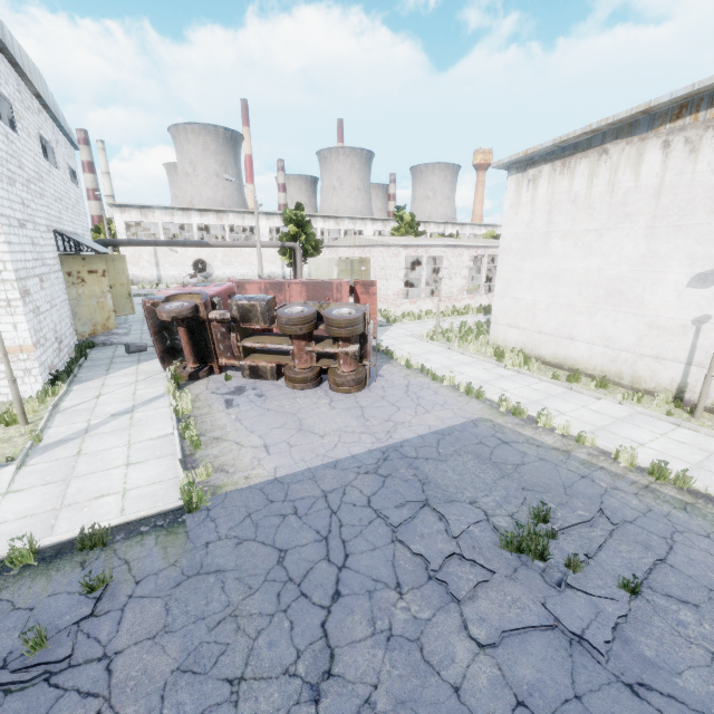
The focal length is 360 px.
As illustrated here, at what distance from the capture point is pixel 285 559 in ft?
17.9

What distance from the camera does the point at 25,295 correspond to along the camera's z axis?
11062 mm

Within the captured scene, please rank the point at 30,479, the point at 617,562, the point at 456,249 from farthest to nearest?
the point at 456,249 > the point at 30,479 > the point at 617,562

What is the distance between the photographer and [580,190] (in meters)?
12.8

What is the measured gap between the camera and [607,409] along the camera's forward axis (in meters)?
10.6

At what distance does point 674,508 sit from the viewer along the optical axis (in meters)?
6.59

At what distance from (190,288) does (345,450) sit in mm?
9630

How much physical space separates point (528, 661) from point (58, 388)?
1392 cm

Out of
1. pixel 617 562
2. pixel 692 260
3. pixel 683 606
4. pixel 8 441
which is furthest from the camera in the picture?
pixel 692 260

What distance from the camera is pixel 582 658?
4.14 m

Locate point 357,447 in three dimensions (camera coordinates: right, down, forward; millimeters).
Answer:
(13, 2179, 8555)

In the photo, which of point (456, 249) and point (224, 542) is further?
point (456, 249)

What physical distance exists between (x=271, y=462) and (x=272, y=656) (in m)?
4.08

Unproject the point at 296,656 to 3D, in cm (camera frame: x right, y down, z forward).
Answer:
(-71, 348, 415)

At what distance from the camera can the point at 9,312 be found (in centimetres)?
1061

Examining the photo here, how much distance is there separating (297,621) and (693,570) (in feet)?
19.0

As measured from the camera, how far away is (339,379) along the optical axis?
11.6 meters

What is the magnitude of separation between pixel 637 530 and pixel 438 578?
372 centimetres

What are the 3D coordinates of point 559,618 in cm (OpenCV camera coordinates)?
(257, 331, 452)

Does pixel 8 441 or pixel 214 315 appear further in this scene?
pixel 214 315

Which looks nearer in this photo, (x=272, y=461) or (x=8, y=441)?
(x=272, y=461)

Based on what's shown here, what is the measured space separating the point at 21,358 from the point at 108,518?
811 cm

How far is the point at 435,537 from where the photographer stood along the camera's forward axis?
5.83m
